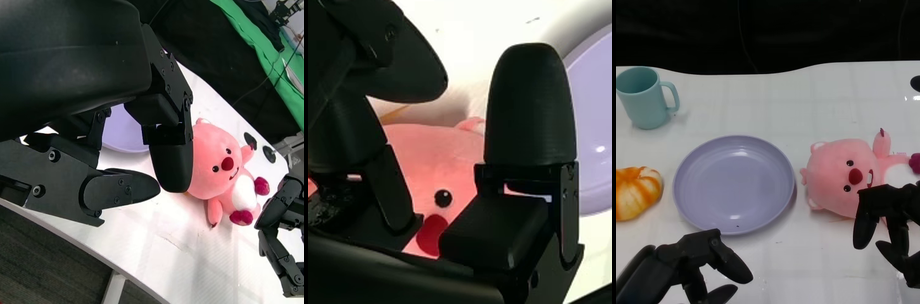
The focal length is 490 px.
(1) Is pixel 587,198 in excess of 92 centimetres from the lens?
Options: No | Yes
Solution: No
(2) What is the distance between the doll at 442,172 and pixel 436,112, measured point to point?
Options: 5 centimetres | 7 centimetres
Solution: 5 centimetres
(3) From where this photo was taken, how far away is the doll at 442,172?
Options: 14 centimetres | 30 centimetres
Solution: 30 centimetres
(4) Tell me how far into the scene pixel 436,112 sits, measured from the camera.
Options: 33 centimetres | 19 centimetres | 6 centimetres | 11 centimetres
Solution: 33 centimetres
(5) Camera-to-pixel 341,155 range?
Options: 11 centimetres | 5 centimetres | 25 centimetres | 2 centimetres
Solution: 11 centimetres
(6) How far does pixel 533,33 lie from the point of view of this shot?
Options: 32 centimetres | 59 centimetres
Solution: 32 centimetres
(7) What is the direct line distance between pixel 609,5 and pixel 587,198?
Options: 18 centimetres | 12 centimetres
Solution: 18 centimetres
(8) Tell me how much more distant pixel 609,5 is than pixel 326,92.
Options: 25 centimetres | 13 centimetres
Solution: 25 centimetres
